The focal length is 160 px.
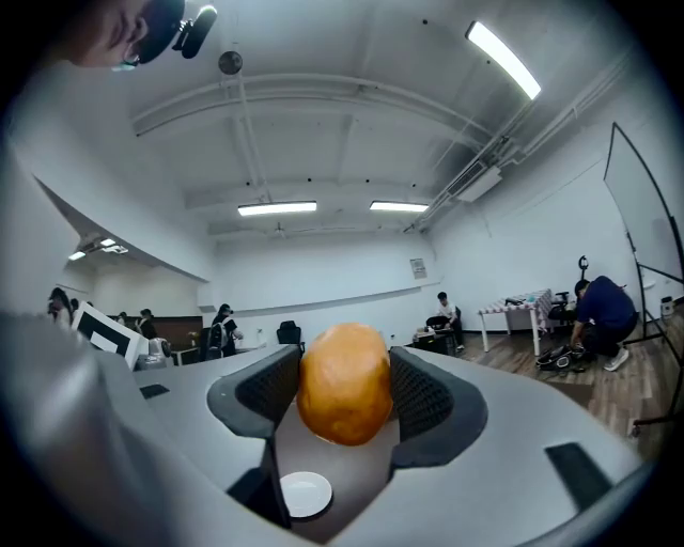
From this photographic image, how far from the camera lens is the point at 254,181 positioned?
2.331 meters

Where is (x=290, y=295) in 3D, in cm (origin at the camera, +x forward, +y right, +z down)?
(349.7, -118.2, 65.8)

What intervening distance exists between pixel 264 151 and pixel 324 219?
200.9cm

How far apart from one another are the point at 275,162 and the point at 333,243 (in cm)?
226.0

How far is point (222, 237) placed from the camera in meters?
3.361

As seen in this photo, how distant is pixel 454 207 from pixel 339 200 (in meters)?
2.914

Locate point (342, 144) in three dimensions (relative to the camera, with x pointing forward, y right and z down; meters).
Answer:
(2.149, -0.006, -1.865)

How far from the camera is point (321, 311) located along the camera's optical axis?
140.02 inches

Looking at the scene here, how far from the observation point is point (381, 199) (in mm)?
3392

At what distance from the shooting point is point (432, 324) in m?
2.779

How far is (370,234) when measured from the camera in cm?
427.2

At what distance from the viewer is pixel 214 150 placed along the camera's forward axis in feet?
5.513

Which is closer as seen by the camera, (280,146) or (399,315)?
(280,146)

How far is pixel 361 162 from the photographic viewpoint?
8.272ft

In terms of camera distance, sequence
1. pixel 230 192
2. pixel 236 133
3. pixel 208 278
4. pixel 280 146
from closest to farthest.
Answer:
pixel 236 133, pixel 280 146, pixel 230 192, pixel 208 278

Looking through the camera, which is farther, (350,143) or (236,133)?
(350,143)

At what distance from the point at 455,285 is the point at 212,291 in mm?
5958
